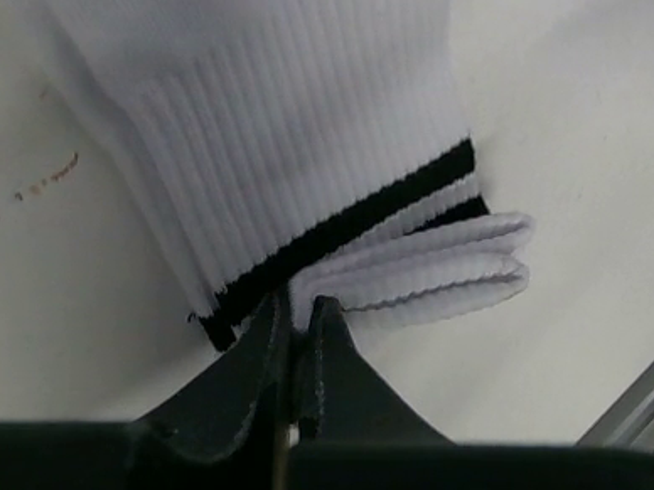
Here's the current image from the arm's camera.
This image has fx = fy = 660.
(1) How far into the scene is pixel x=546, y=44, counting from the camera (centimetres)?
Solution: 17.2 centimetres.
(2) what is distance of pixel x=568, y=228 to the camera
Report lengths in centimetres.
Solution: 20.8 centimetres.
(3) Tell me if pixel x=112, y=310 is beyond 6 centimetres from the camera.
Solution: Yes.
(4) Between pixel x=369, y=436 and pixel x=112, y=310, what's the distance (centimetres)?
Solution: 8.0 centimetres.
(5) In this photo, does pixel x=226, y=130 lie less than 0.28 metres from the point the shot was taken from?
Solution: Yes.
